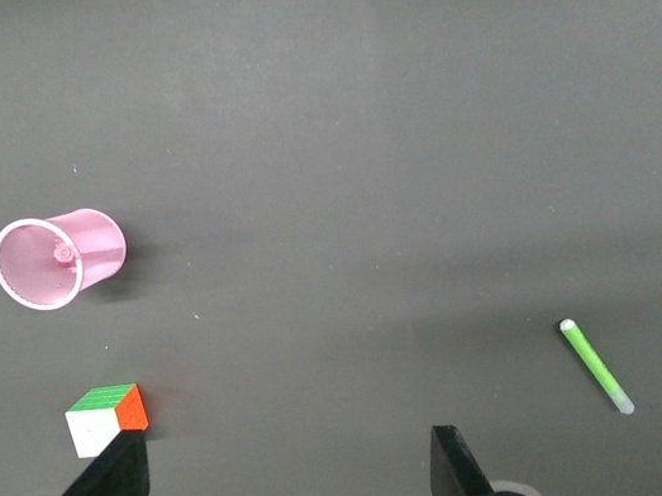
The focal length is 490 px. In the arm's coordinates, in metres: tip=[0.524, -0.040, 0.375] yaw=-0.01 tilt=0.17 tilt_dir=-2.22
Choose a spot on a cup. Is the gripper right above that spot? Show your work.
Cup: pixel (90, 246)
Spot straight below the gripper: (347, 251)
Offset right in the image: about -0.255 m
Offset up in the image: about 0.018 m
Image right, in the arm's axes = (cos(yaw), sin(yaw)) = (cos(-0.01), sin(-0.01)) = (1.000, -0.010)
Image up, in the arm's axes = (-sin(yaw), cos(yaw)) = (0.010, 1.000)
Move = offset right * image right + offset up * image up = -0.255 * (1.000, -0.010) + 0.018 * (0.010, 1.000) = (-0.255, 0.021) m
Target = tip + move = (0.524, -0.040) + (-0.255, 0.021) = (0.269, -0.019) m
Distance to move = sqrt((-0.255)^2 + 0.021^2) = 0.256 m
Lined up (within 0.02 m)? 0.256 >= 0.02, so no
